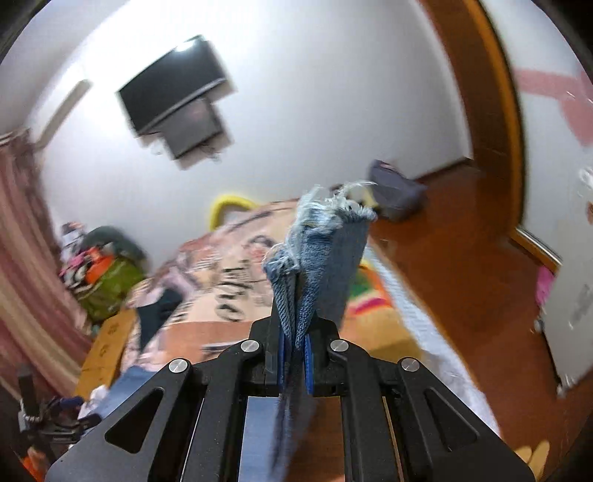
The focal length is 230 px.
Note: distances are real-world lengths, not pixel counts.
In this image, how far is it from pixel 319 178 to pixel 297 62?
0.867m

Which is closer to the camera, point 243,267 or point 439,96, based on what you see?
point 243,267

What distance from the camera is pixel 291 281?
96 mm

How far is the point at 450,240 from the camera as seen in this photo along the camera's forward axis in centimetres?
106.9

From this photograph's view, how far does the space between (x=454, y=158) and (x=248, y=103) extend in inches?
72.64

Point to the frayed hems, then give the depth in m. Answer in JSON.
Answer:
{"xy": [326, 237], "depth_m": 0.094}

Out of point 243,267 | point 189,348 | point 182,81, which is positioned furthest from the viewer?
point 182,81

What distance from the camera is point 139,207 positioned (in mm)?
1507

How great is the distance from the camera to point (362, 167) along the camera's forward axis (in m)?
1.595

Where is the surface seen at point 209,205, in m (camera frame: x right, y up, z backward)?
(-0.591, 0.302, -1.594)

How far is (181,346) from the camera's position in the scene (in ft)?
1.444

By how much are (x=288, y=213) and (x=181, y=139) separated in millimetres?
1037

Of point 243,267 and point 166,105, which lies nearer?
point 243,267

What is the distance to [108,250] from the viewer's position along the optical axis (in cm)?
140.5

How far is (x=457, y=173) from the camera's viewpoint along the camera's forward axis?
1.562 meters

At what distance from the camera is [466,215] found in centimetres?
114.8

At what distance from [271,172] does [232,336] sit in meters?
1.296

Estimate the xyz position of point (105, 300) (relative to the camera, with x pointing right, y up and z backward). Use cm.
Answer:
(-145.4, -43.0, -133.7)
